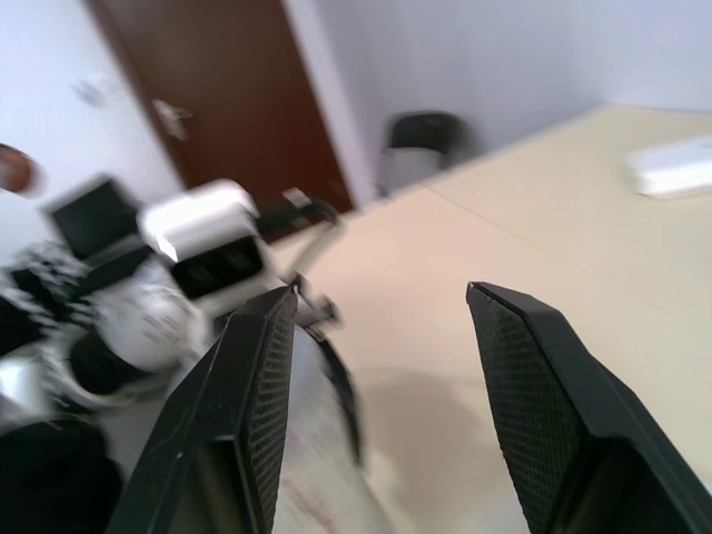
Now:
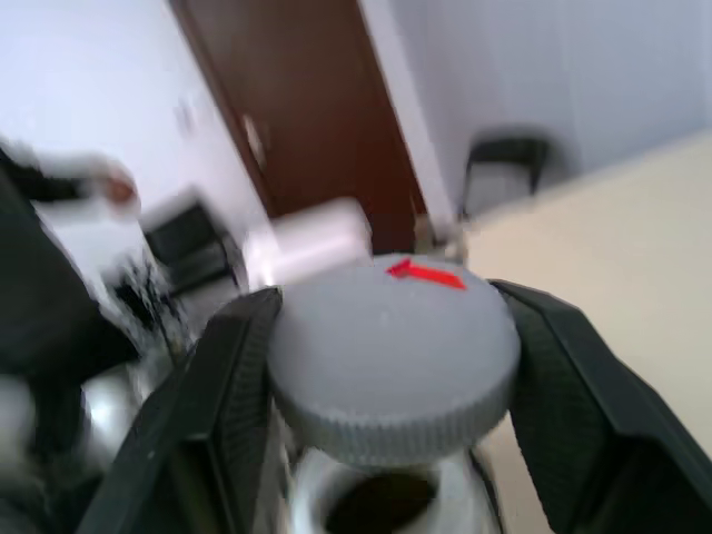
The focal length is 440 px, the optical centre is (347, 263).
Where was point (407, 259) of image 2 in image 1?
moved
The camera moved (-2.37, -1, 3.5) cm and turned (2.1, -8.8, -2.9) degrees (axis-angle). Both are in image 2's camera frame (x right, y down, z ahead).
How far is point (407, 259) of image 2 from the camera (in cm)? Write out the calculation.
Match in image 1: it moved, so can't triangulate
Depth ≈ 10.3 cm
